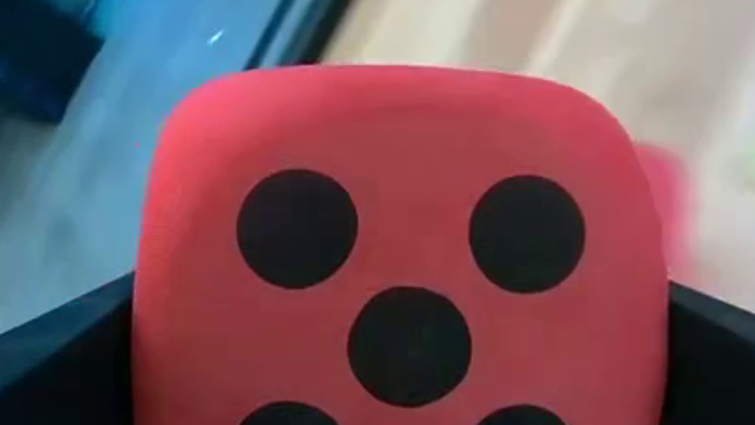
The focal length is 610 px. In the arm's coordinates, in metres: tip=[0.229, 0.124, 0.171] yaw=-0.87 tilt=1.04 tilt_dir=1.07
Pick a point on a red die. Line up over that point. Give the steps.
Red die: at (399, 315)
Going straight down, the gripper lands at: (379, 295)
Gap right in the picture ≈ 0.012 m
Gap up in the picture ≈ -0.012 m
Picture right, in the arm's axes = (cos(yaw), sin(yaw)) = (cos(-0.87), sin(-0.87)) = (0.645, -0.764)
Picture up, in the arm's axes = (-sin(yaw), cos(yaw)) = (0.764, 0.645)
Move = gap right × picture right + gap up × picture up = 0.012 × (0.645, -0.764) + (-0.012) × (0.764, 0.645) = (-0.001, -0.017) m
New position = tip + move = (0.229, 0.124) + (-0.001, -0.017) = (0.228, 0.107) m
Length of the move = √((-0.001)² + (-0.017)²) = 0.017 m
Already lined up (within 0.02 m)? 0.017 < 0.02, so yes
